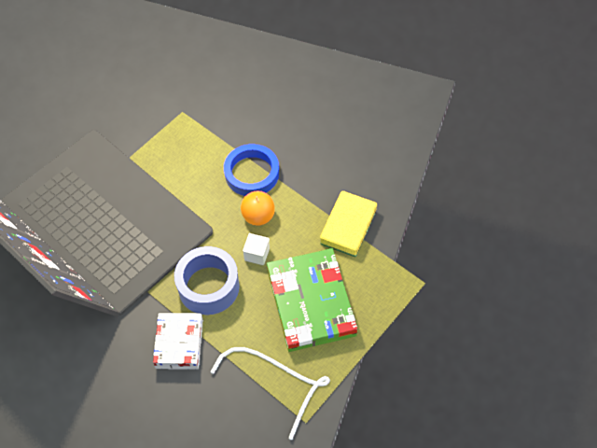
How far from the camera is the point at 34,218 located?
1433 mm

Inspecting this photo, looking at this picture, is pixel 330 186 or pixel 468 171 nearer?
pixel 330 186

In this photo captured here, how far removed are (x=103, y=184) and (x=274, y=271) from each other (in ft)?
1.21

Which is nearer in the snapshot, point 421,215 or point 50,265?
point 50,265

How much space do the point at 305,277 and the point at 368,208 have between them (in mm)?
177

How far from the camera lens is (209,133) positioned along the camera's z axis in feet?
5.06

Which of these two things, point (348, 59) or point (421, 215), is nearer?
point (348, 59)

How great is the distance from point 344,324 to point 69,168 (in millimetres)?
591

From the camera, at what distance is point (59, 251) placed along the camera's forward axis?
140.0 cm

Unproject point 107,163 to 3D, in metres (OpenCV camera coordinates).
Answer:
(-0.352, -0.111, 1.494)

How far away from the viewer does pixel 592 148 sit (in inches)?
96.00

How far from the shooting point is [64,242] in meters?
1.41

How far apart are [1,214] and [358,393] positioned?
3.473 ft

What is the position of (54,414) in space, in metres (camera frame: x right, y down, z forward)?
(-0.382, 0.298, 1.267)

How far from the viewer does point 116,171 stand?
1485 mm

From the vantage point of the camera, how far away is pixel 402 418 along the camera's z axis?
2020 mm

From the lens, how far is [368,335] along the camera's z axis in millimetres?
1328
